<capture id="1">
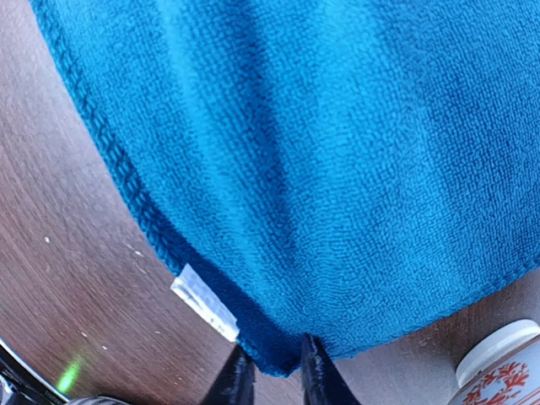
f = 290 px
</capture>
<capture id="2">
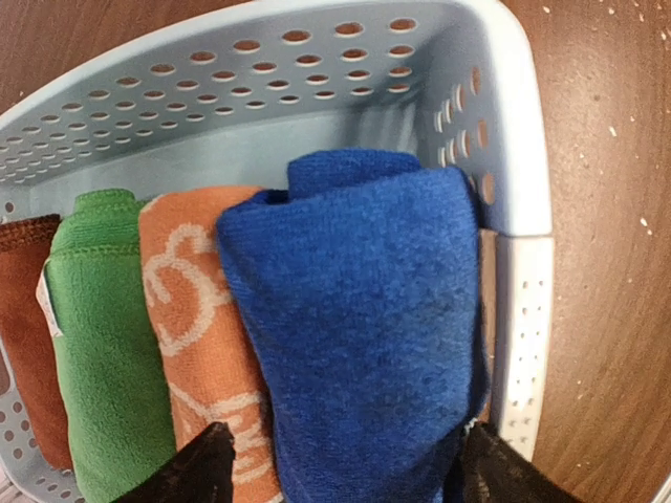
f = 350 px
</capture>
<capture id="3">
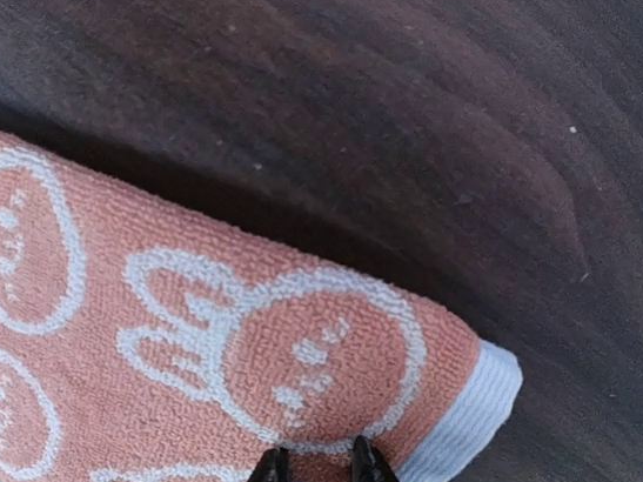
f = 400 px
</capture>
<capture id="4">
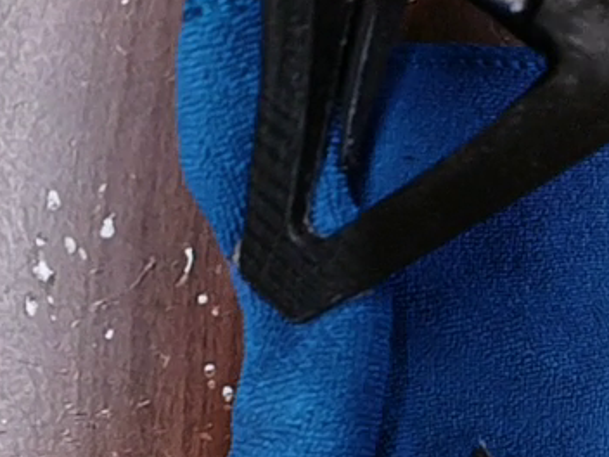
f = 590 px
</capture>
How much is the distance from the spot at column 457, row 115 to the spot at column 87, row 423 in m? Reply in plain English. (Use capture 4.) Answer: Around 0.105 meters.
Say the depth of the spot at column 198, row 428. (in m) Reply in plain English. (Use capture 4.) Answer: Depth: 0.121 meters.
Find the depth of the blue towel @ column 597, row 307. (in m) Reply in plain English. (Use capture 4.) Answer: That's 0.126 meters.
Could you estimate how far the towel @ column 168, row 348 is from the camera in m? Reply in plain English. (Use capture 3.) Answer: The camera is 0.083 meters from the towel @ column 168, row 348.
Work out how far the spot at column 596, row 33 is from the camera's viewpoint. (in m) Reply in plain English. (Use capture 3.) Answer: Roughly 0.079 meters.
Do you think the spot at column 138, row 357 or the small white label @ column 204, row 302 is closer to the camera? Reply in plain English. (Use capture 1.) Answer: Closer: the small white label @ column 204, row 302
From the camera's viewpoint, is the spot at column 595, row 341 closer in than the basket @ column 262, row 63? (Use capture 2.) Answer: no
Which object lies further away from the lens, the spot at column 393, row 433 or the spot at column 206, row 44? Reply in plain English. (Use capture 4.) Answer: The spot at column 393, row 433 is farther.
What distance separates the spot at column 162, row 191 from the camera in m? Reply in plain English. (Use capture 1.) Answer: Maybe 0.071 meters.
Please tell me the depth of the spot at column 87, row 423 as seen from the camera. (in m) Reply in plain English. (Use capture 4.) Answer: Looks like 0.117 meters.
